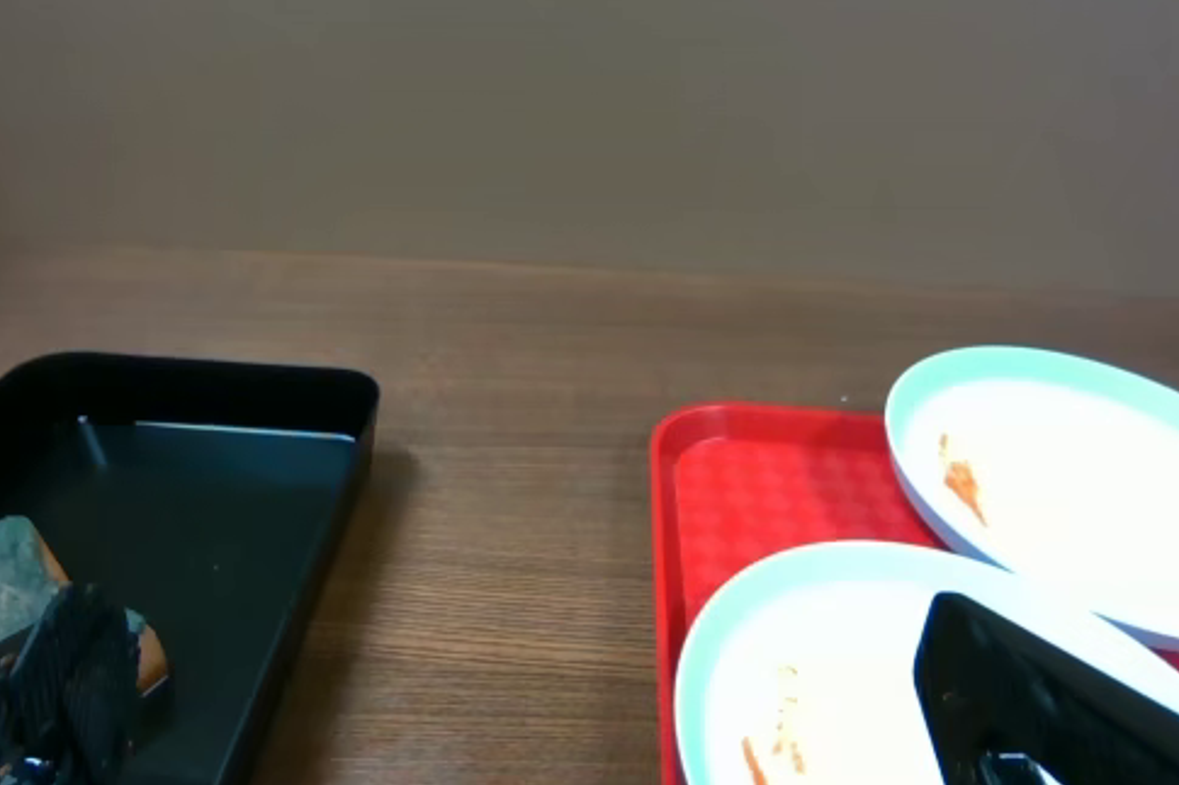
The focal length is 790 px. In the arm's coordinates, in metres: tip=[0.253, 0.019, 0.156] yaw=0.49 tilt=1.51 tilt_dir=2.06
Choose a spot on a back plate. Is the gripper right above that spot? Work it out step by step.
Back plate: at (1109, 492)
Going straight down, the gripper lands: below the picture
Gap right in the picture ≈ 0.288 m
Gap up in the picture ≈ 0.233 m
Picture right, in the arm's axes = (cos(yaw), sin(yaw)) = (cos(0.49), sin(0.49)) = (0.882, 0.471)
Picture up, in the arm's axes = (-sin(yaw), cos(yaw)) = (-0.471, 0.882)
Move = gap right × picture right + gap up × picture up = 0.288 × (0.882, 0.471) + 0.233 × (-0.471, 0.882) = (0.144, 0.341) m
New position = tip + move = (0.253, 0.019) + (0.144, 0.341) = (0.397, 0.360) m
Length of the move = √(0.144² + 0.341²) = 0.370 m
Lined up (within 0.02 m)? 0.370 ≥ 0.02, so no
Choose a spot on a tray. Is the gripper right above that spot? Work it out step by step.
Tray: at (684, 526)
Going straight down, the gripper lands: below the picture
Gap right in the picture ≈ 0.077 m
Gap up in the picture ≈ 0.207 m
Picture right, in the arm's axes = (cos(yaw), sin(yaw)) = (cos(0.49), sin(0.49)) = (0.882, 0.471)
Picture up, in the arm's axes = (-sin(yaw), cos(yaw)) = (-0.471, 0.882)
Move = gap right × picture right + gap up × picture up = 0.077 × (0.882, 0.471) + 0.207 × (-0.471, 0.882) = (-0.030, 0.219) m
New position = tip + move = (0.253, 0.019) + (-0.030, 0.219) = (0.223, 0.238) m
Length of the move = √((-0.030)² + 0.219²) = 0.221 m
Lined up (within 0.02 m)? 0.221 ≥ 0.02, so no
